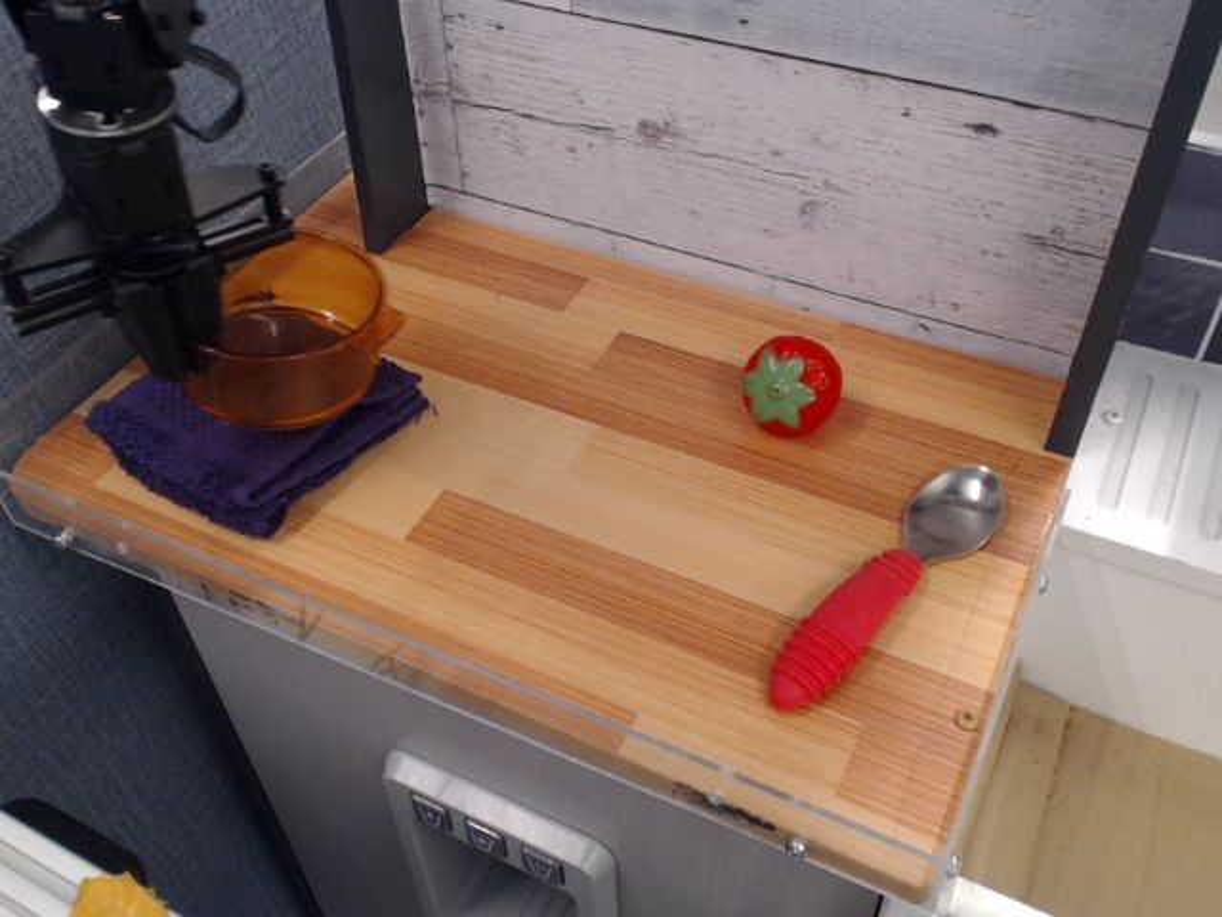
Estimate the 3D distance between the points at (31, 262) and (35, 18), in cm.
7.9
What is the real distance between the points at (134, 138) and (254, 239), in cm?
7.4
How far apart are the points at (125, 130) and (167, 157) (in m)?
0.024
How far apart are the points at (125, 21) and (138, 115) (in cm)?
2.9
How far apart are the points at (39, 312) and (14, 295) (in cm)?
1.0
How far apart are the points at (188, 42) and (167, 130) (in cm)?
2.8
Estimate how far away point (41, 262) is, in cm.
37.3
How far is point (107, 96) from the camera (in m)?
0.347
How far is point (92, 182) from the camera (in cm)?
36.4
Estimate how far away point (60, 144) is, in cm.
38.0
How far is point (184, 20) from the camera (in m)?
0.358
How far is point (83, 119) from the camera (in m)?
0.349
